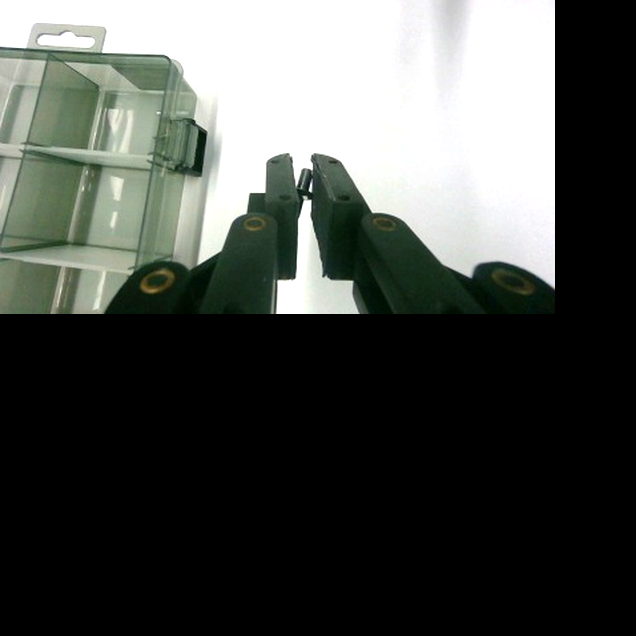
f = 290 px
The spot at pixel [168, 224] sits 149 mm from the camera.
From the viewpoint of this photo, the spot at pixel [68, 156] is 143 mm away.
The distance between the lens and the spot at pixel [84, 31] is 151 mm.
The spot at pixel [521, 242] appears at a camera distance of 148 mm.
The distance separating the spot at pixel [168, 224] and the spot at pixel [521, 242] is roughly 183 mm.
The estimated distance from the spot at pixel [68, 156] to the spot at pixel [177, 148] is 57 mm.
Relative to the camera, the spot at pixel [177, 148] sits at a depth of 139 mm.
